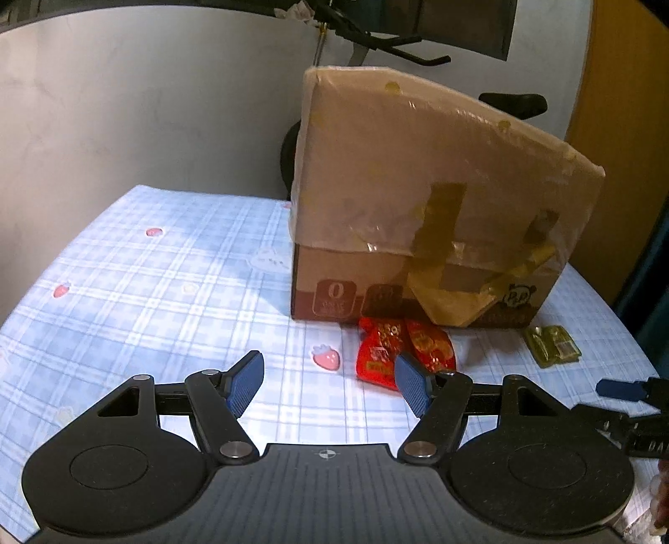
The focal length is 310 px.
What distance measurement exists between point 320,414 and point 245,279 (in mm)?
177

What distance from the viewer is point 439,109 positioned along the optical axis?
0.180 m

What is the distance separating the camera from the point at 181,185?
1.077 meters

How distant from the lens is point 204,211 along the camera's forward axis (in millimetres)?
453

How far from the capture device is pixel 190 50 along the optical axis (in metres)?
0.798

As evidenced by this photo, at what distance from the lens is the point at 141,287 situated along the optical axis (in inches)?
11.62

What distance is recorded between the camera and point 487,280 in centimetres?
25.6

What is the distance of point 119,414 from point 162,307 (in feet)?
0.761

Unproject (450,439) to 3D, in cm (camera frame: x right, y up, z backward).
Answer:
(2.8, -3.7, -6.4)

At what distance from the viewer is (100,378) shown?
200mm

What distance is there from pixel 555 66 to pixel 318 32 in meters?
1.101

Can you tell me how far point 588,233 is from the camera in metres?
0.541

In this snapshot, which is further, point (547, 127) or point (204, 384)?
point (547, 127)

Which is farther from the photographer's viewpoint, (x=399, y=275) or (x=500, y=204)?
(x=399, y=275)

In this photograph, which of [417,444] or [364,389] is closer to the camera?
[417,444]

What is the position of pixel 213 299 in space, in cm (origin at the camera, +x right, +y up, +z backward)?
(-12.0, -1.7, -30.0)

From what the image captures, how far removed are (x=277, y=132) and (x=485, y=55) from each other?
102.4 centimetres
